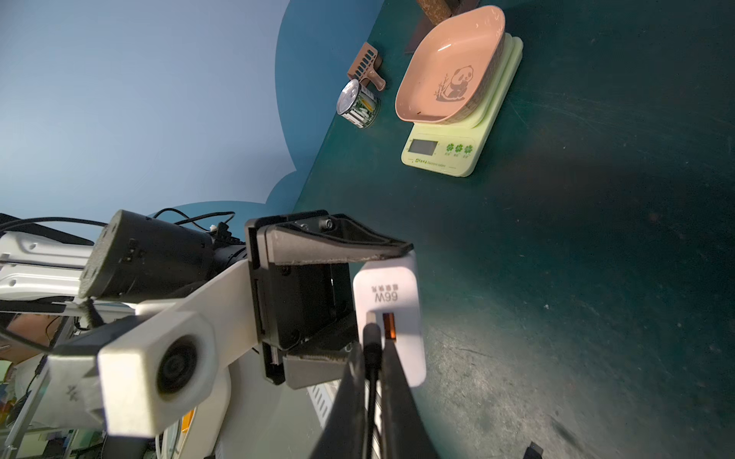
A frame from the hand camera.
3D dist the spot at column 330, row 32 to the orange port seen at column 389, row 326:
81 cm
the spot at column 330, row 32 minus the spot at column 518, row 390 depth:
48 cm
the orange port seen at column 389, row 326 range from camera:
11 cm
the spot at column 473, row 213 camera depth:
32 cm
